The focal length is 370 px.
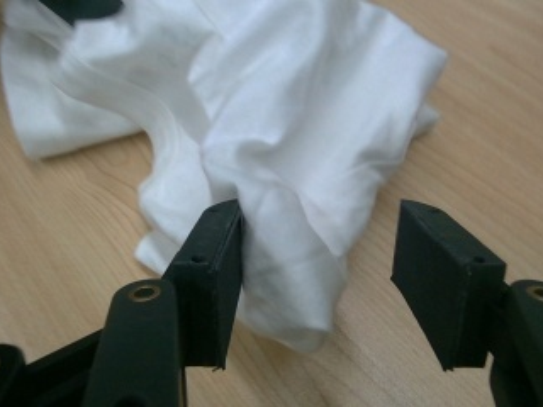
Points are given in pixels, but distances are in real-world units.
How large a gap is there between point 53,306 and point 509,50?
0.956 ft

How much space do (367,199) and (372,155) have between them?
14 mm

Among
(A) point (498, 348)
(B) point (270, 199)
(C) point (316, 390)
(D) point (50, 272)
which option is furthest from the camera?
(D) point (50, 272)

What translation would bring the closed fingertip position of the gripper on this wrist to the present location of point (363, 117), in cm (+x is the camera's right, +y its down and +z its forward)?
(1.5, -3.3, 0.3)

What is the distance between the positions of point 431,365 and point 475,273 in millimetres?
88

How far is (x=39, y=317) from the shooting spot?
144 millimetres

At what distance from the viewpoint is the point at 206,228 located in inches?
3.31

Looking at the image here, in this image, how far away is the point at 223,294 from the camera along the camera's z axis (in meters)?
0.073

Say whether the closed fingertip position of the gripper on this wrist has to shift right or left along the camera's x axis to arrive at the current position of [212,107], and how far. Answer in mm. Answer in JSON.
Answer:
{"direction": "left", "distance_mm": 34}

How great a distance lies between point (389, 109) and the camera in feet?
0.374

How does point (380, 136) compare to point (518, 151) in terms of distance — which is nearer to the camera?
point (380, 136)

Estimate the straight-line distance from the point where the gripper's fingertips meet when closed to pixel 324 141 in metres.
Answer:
0.026

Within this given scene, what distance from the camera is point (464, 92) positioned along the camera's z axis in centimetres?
21.2

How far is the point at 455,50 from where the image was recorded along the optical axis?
23.1 cm

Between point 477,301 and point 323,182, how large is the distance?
5.4cm

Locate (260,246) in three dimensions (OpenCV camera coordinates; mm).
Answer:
(-3, 11, 92)

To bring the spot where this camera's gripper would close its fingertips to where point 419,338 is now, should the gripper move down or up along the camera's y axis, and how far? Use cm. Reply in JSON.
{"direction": "down", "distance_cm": 4.6}

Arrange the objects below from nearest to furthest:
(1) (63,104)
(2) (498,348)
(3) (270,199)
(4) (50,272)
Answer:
(2) (498,348), (3) (270,199), (4) (50,272), (1) (63,104)

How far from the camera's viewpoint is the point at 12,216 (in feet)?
0.544

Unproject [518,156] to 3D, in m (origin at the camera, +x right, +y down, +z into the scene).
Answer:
(0.131, -0.025, 0.188)

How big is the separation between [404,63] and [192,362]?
110mm

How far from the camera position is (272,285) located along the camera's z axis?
0.294 ft

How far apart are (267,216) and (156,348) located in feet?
0.150

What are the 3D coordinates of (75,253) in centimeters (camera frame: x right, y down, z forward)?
(-8.2, 2.1, 15.7)

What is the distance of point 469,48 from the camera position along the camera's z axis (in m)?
0.232

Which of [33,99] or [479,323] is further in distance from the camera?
[33,99]

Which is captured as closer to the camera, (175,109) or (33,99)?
(175,109)
